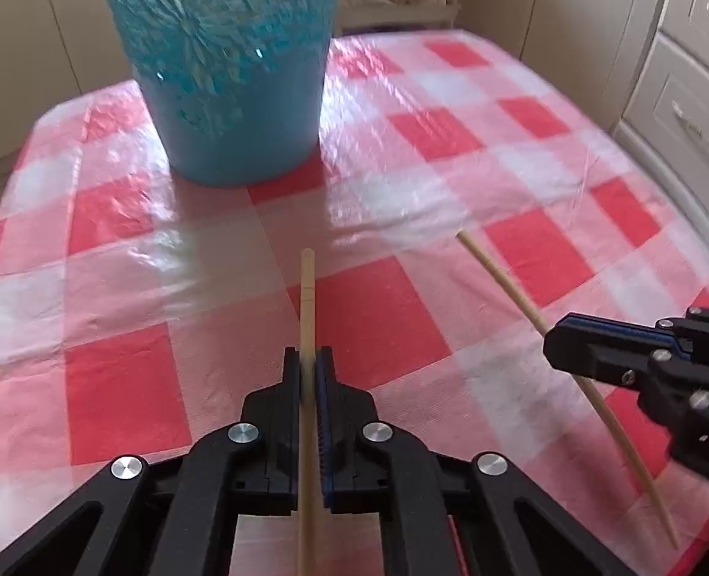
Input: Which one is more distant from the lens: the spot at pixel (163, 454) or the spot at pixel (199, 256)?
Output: The spot at pixel (199, 256)
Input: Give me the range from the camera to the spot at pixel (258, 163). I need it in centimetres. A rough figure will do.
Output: 19 cm
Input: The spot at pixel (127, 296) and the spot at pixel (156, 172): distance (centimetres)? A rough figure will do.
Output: 9 cm
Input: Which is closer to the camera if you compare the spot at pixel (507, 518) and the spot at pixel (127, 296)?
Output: The spot at pixel (507, 518)
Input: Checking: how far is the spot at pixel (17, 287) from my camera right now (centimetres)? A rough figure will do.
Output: 14 cm
